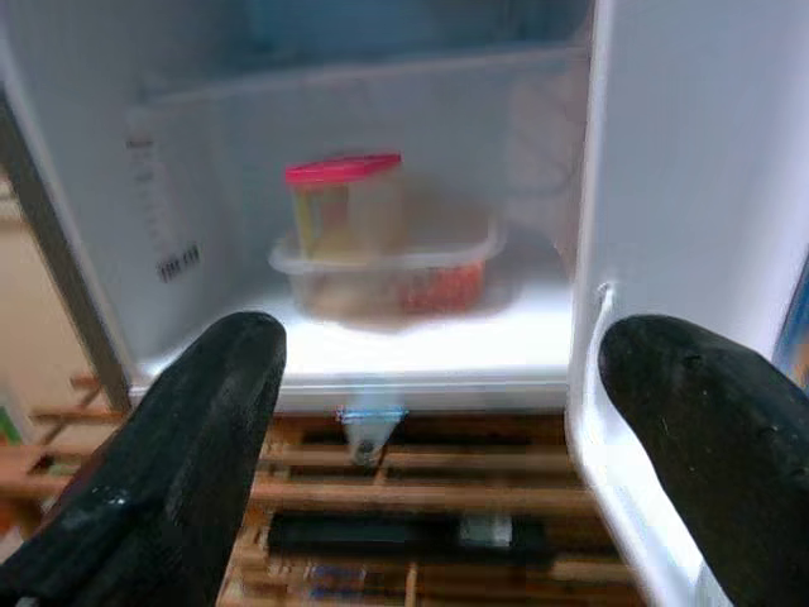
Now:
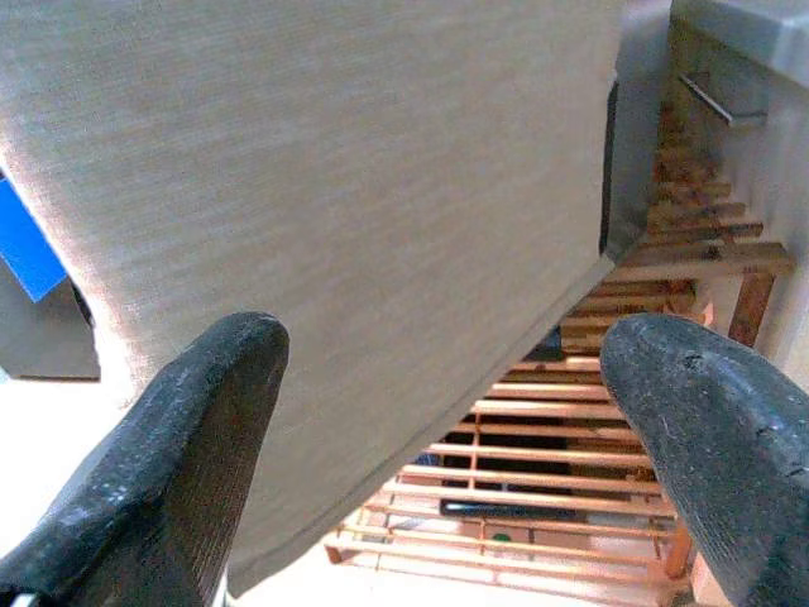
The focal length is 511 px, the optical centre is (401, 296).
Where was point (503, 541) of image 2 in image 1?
out of view
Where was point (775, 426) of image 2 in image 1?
on the gripper
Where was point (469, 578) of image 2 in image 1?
out of view
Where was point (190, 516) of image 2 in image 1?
on the gripper
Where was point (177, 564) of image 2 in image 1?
on the gripper
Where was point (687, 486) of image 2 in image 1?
on the gripper
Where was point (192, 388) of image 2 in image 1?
on the gripper
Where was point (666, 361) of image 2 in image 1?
on the gripper
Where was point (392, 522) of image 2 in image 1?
out of view
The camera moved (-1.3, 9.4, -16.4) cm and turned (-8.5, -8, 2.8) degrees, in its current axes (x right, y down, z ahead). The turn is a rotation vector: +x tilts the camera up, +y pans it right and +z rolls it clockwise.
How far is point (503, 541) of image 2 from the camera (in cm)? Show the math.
Same point in image 1: out of view, so can't triangulate
Depth by eye ~ 82.2 cm
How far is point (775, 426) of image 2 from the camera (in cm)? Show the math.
Same point in image 1: it moves with the camera, so can't triangulate
Depth by eye ~ 6.1 cm
